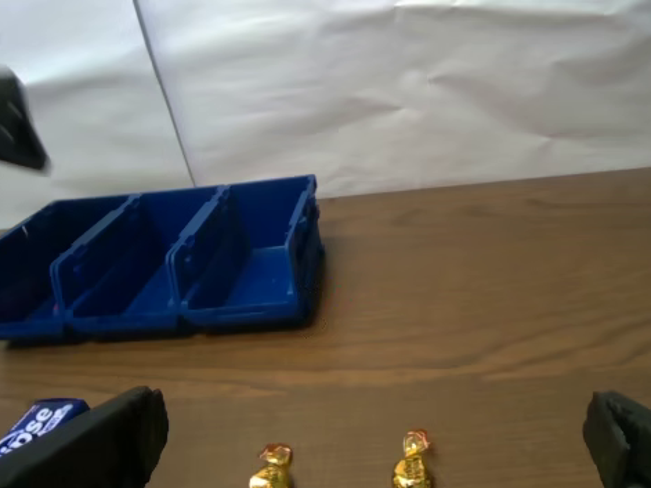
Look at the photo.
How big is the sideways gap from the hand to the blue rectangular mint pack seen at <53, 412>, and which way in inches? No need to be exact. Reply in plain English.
Approximately 9 inches to the left.
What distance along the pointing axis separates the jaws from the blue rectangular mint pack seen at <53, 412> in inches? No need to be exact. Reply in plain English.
5 inches forward.
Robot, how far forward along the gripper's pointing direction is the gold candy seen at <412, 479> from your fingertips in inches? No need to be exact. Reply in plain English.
Still 3 inches.
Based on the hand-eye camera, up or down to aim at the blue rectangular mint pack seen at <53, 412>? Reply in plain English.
That's a move down.
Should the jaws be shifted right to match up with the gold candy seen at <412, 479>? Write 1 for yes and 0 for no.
1
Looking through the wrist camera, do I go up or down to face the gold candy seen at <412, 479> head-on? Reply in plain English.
Needs to go down.
